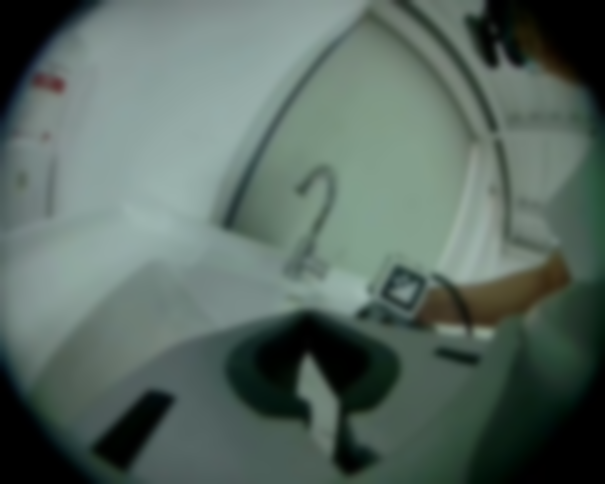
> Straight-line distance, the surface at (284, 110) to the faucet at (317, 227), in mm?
468
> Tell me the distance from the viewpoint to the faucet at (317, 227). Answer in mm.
336
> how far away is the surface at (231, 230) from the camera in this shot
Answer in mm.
475
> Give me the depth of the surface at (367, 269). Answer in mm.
666
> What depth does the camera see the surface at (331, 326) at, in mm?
76
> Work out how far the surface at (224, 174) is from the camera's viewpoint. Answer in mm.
304
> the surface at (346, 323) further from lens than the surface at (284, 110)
no
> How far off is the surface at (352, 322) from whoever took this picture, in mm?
81
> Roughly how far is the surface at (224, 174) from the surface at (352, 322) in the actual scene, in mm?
382
